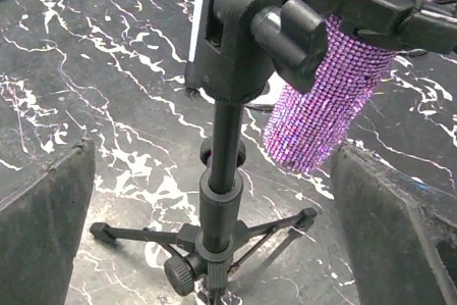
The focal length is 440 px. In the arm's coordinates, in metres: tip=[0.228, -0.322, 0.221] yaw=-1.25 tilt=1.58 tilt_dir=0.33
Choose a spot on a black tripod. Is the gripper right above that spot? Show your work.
Black tripod: at (263, 31)
Where the gripper would land: (210, 151)
Offset right in the image ≈ 0.010 m
Offset up in the image ≈ -0.004 m
Image right, in the arm's axes = (cos(yaw), sin(yaw)) = (cos(-1.25), sin(-1.25)) = (0.315, -0.949)
Image up, in the arm's axes = (-sin(yaw), cos(yaw)) = (0.949, 0.315)
Move = offset right × image right + offset up × image up = 0.010 × (0.315, -0.949) + (-0.004) × (0.949, 0.315) = (-0.001, -0.011) m
Target = tip + move = (0.228, -0.322) + (-0.001, -0.011) = (0.227, -0.333) m
Distance to move = √((-0.001)² + (-0.011)²) = 0.011 m
Lined up (within 0.02 m)? 0.011 < 0.02, so yes
